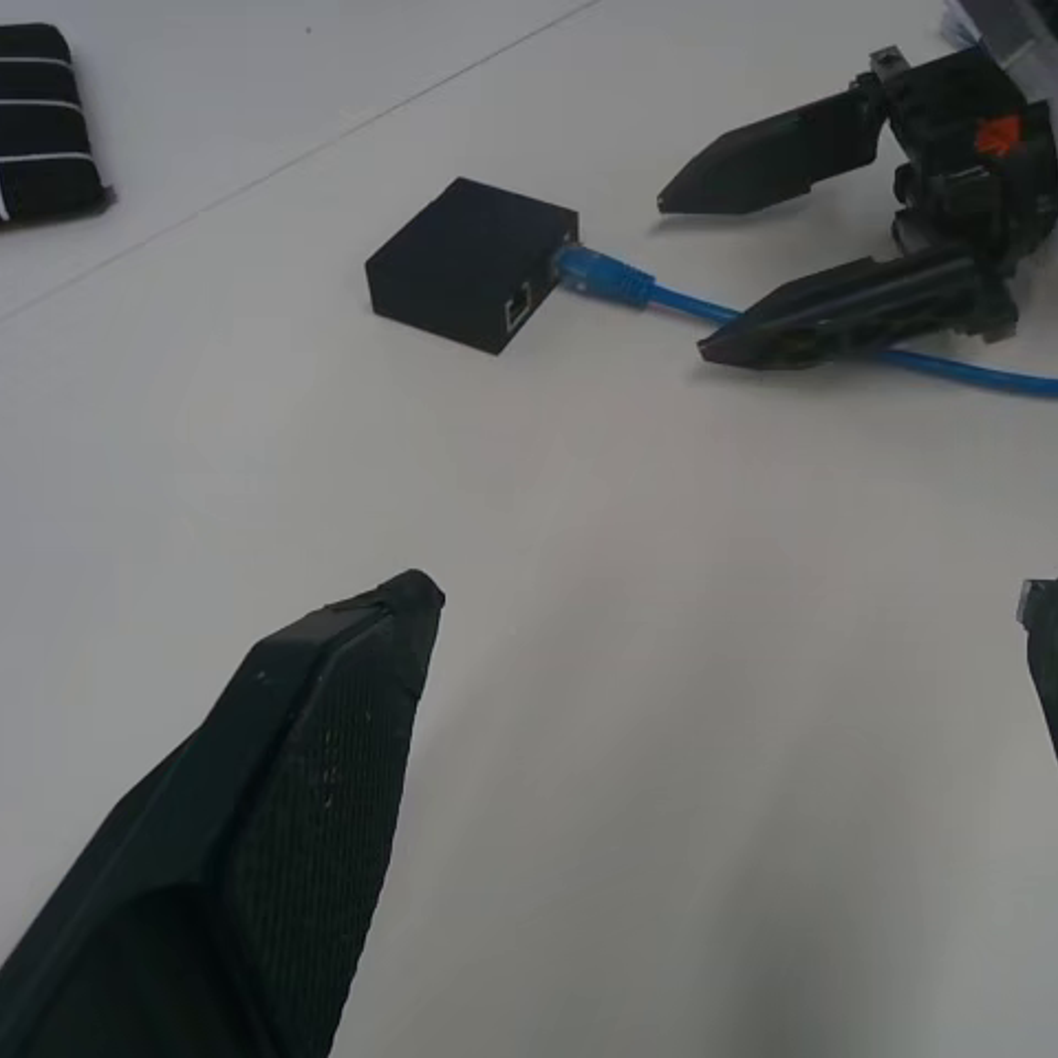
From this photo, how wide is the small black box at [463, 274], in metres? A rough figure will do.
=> 0.05
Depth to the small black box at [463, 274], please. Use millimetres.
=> 250
